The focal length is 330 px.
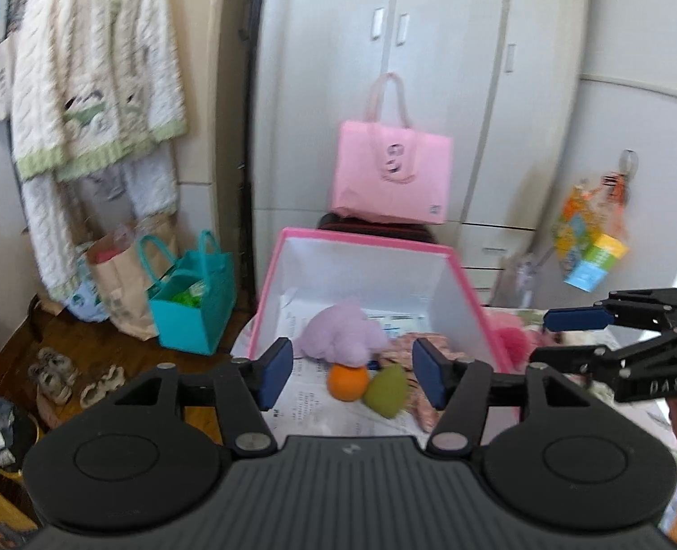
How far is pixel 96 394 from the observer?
84.9 cm

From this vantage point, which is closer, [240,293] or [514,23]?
[514,23]

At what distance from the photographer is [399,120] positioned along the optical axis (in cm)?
89.6

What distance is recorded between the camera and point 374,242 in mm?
388

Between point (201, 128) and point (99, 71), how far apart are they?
1.514ft

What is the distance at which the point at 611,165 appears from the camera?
0.732m

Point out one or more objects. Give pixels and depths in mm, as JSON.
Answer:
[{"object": "lilac plush", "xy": [343, 334], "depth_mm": 310}, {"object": "pink box", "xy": [365, 241], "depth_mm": 388}, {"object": "orange ball", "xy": [347, 381], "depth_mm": 306}, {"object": "teal bag", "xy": [190, 308], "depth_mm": 825}, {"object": "pink tote bag", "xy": [393, 176], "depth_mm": 871}, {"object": "olive-green sponge", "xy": [385, 389], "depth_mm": 303}]

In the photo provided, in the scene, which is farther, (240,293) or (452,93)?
(240,293)

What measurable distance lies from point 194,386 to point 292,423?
0.229 metres

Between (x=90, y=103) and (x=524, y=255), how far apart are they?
150.4cm

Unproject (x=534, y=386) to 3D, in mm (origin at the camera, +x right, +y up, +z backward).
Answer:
(54, -31, -78)

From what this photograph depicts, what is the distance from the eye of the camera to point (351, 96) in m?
0.849

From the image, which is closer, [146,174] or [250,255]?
[146,174]

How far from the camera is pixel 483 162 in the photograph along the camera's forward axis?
982 millimetres

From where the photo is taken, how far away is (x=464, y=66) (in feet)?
2.626

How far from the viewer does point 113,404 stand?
6.7 cm

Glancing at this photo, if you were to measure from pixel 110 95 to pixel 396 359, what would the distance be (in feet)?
2.712

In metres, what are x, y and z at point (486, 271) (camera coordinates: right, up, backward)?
(0.586, 0.012, -1.245)
